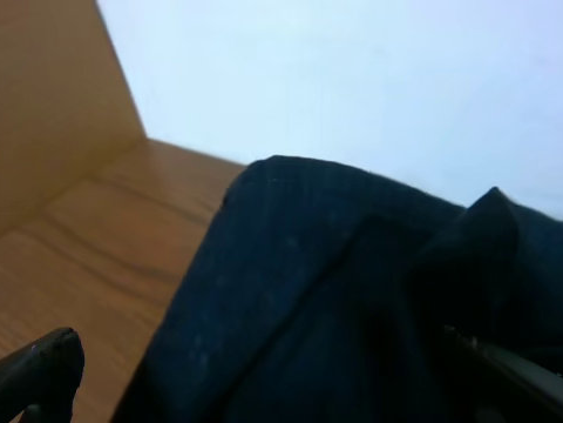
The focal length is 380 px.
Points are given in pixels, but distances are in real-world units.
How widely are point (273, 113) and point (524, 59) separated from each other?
163 mm

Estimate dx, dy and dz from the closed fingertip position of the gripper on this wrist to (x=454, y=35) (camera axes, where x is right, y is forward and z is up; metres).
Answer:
(0.094, 0.102, 0.123)

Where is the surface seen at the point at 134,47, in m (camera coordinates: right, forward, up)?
(-0.132, 0.333, 0.147)

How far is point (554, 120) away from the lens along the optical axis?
195 millimetres

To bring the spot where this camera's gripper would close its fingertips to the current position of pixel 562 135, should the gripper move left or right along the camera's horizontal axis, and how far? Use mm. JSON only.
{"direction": "right", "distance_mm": 147}

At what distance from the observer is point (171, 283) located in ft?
0.838

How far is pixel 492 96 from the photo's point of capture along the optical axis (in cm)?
20.4

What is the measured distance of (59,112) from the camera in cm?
31.6

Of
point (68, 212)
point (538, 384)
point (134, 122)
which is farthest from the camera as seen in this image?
point (134, 122)

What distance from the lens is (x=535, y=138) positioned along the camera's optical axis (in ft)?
0.672

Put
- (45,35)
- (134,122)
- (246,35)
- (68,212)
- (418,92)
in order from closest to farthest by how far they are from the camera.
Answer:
(418,92)
(246,35)
(45,35)
(68,212)
(134,122)

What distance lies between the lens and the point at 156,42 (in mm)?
315

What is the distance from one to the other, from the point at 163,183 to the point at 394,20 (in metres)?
0.232

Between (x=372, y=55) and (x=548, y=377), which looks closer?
(x=548, y=377)

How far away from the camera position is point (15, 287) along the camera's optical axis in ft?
0.871

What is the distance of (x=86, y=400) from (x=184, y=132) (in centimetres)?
24.9

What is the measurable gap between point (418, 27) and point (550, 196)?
11.9cm

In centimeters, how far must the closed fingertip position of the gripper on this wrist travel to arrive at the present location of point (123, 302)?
18.3

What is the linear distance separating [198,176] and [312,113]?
0.423 ft

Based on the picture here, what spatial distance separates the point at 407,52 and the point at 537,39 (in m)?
0.059

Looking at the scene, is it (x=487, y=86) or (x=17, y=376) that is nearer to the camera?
(x=17, y=376)

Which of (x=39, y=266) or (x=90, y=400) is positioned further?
(x=39, y=266)

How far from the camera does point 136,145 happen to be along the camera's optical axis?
397 millimetres

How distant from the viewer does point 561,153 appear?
202 millimetres

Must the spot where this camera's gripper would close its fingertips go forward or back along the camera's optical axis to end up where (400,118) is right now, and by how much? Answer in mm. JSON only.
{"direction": "forward", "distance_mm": 145}

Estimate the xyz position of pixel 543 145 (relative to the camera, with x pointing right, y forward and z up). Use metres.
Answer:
(0.136, 0.205, 0.035)

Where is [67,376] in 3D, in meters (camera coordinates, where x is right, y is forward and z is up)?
(-0.050, 0.086, -0.039)
